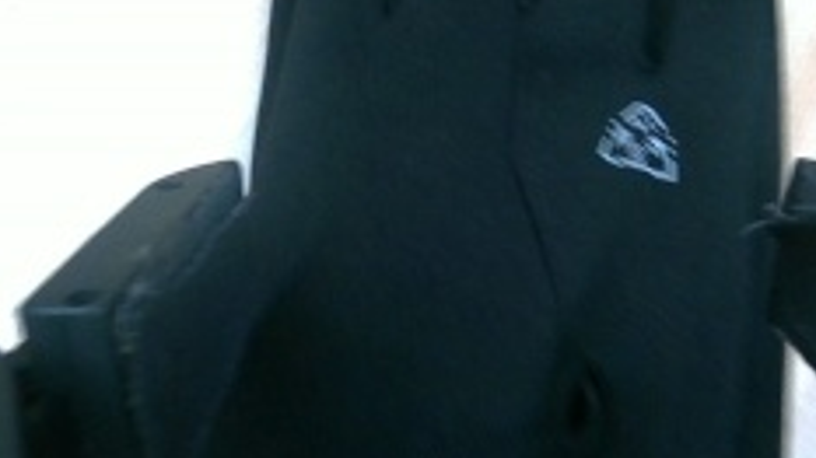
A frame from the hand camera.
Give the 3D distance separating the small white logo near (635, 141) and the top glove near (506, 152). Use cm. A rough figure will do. I get 3 cm.
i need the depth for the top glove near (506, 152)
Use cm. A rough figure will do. The camera is 15 cm from the top glove near (506, 152).
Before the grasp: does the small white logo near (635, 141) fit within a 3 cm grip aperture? Yes
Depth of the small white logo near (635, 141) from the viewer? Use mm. 159 mm.
